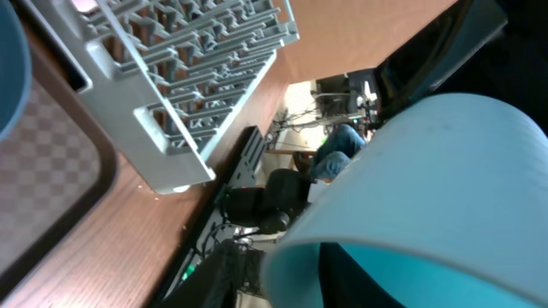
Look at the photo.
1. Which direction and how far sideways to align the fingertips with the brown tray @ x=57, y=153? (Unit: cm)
I'd say 21.2 cm to the left.
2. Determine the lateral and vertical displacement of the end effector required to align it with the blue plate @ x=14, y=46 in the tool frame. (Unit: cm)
Go 20.0 cm to the left and 5.4 cm up.
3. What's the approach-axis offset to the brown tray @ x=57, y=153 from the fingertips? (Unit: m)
Approx. 0.170 m.
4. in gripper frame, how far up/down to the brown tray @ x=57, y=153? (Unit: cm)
The up/down offset of the brown tray @ x=57, y=153 from the tool axis, in the gripper's own frame, is 4.5 cm down.
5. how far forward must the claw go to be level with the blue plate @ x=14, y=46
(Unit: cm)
15.4 cm ahead.
